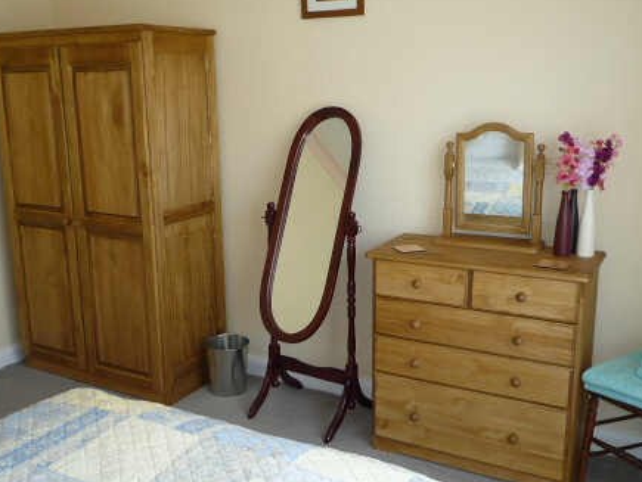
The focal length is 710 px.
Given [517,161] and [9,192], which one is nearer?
[517,161]

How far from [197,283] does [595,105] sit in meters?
2.01

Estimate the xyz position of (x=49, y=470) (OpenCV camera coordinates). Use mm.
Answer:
(-626, 530, 1601)

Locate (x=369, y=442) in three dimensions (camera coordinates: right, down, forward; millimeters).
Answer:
(211, 879, 3071)

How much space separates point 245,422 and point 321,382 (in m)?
0.50

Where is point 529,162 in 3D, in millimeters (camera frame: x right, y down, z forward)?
(822, -309, 2831)

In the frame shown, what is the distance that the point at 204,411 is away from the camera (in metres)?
3.36

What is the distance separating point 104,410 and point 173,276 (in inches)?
60.0

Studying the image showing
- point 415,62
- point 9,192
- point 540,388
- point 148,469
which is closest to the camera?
point 148,469

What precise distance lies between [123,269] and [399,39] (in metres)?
1.67

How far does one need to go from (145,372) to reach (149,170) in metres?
1.00

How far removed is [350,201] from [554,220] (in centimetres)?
86

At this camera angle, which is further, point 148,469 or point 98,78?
point 98,78

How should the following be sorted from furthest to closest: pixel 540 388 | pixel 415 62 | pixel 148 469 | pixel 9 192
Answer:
pixel 9 192, pixel 415 62, pixel 540 388, pixel 148 469

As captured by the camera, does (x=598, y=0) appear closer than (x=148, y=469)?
No

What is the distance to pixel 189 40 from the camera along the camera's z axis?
336cm

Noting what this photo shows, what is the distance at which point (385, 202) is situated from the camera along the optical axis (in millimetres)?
3272

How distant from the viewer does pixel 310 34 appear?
3311 millimetres

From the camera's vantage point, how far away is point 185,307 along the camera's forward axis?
11.5 feet

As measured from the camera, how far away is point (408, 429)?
114 inches

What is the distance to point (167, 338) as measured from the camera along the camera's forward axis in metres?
3.39

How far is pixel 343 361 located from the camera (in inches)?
140

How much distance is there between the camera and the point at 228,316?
3.88 meters
